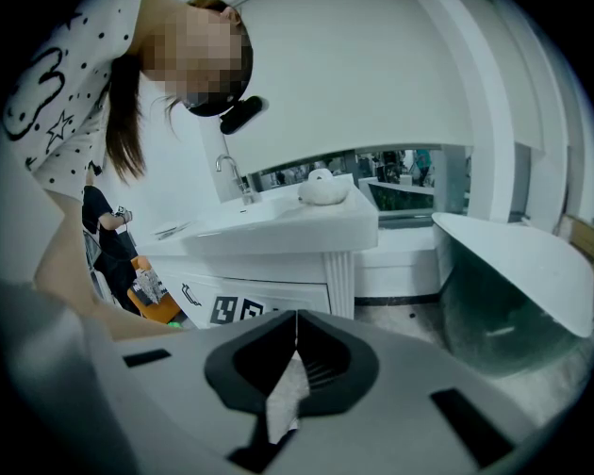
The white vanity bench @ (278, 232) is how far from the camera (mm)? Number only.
210

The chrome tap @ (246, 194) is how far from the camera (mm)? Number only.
688

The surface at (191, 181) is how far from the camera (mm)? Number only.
838

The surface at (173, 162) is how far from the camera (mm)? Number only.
813

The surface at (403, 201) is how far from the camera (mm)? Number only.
947

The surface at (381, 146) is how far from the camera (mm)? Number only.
653

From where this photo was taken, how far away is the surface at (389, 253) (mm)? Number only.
687

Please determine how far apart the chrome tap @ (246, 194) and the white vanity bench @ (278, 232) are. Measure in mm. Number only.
570

